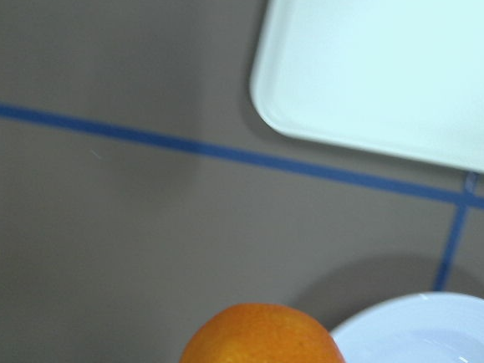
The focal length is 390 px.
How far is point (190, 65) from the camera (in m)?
0.28
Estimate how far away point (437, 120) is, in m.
0.30
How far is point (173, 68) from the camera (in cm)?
28.5
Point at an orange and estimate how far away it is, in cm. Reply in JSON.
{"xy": [253, 343], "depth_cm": 13.5}
